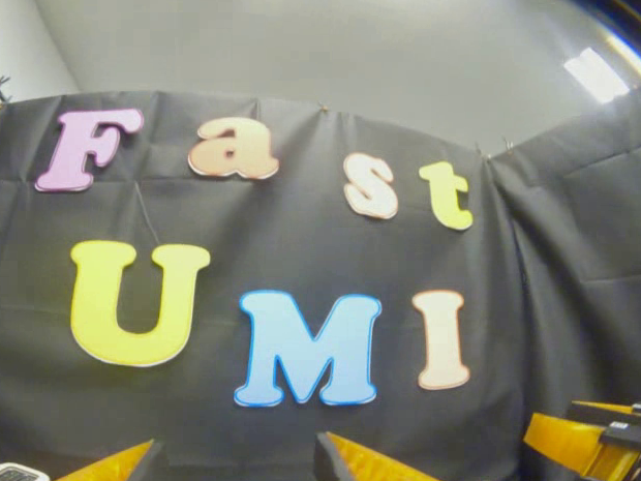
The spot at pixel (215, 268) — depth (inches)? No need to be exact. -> 30 in.
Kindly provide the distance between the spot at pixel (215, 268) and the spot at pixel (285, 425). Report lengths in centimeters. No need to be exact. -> My estimate is 47 cm.
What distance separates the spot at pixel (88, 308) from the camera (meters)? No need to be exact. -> Looks like 0.60 m.
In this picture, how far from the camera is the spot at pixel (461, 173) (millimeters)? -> Its depth is about 1147 mm.
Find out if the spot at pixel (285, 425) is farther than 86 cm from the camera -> nope
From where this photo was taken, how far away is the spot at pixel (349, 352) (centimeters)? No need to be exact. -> Roughly 77 cm from the viewpoint.
